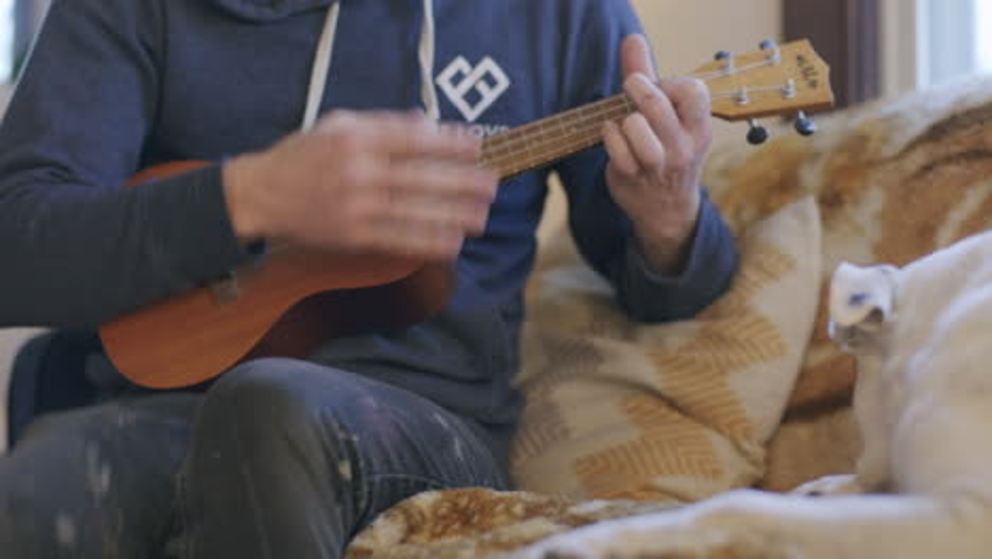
the ukulele at (393, 282) breadth: 0.22m.
max dimension of the ukulele at (393, 282): 0.59m.
